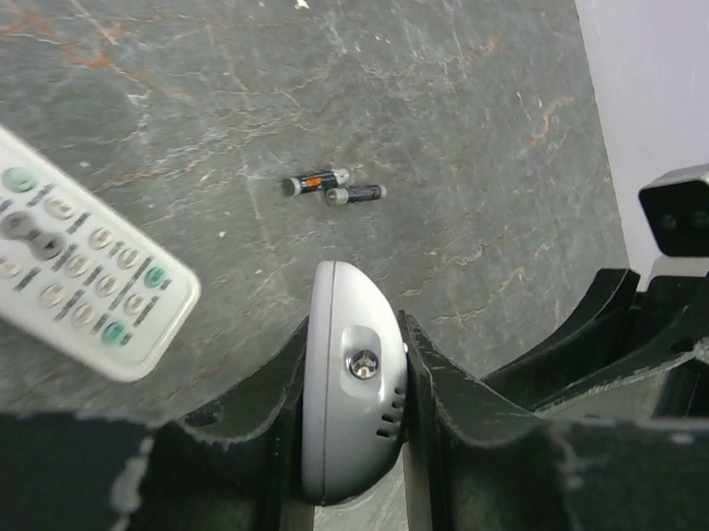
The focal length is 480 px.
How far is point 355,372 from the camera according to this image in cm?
8.1

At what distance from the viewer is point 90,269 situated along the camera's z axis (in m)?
0.168

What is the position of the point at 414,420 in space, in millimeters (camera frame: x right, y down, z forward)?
(13, 33, 99)

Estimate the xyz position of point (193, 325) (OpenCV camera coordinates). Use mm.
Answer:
(-71, 27, 212)

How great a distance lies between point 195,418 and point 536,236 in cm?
42.8

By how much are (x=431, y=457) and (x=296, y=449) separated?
2.3 centimetres

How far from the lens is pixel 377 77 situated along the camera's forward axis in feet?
1.059

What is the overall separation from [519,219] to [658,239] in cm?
18.7

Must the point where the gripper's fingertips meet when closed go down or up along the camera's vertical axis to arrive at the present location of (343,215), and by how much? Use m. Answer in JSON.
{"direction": "up", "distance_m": 0.049}

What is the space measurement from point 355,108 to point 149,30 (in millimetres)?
127

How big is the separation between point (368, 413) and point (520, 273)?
0.370 metres

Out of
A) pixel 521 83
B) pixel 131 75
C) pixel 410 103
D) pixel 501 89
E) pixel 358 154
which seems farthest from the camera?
pixel 521 83

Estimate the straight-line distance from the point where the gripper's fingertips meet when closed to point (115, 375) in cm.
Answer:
9.1

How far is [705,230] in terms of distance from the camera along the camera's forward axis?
0.223m

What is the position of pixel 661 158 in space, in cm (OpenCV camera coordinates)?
(41.8, -14.5, 63.1)

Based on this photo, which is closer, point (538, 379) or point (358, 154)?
point (538, 379)

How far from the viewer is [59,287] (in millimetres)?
160

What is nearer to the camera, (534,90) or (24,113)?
(24,113)

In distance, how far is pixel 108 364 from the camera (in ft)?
0.552

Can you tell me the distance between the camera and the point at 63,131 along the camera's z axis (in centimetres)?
18.8

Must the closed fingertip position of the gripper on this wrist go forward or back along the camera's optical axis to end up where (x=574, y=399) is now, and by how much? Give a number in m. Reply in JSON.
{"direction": "forward", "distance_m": 0.023}

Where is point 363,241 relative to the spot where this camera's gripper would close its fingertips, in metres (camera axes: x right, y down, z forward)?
(0.004, -0.034, 0.143)

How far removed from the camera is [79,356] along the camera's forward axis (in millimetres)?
163

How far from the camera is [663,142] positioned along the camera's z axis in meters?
0.630

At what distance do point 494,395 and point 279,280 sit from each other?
0.566 ft

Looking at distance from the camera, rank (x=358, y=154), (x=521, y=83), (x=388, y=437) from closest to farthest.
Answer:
1. (x=388, y=437)
2. (x=358, y=154)
3. (x=521, y=83)

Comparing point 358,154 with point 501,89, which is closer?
point 358,154
